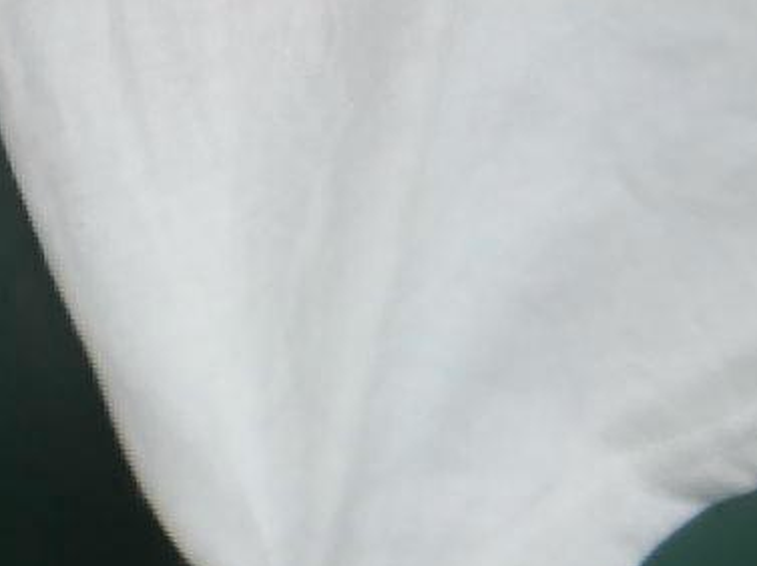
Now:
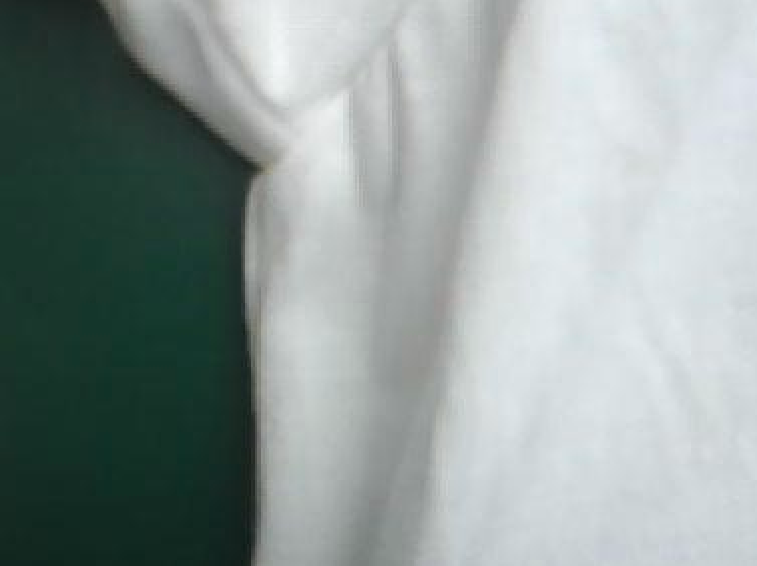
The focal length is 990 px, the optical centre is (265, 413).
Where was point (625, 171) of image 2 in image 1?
out of view
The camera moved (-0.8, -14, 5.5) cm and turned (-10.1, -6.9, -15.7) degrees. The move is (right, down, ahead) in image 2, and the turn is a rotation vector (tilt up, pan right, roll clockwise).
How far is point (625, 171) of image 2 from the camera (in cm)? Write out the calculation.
Match in image 1: out of view, so can't triangulate
Estimated depth ≈ 11.6 cm
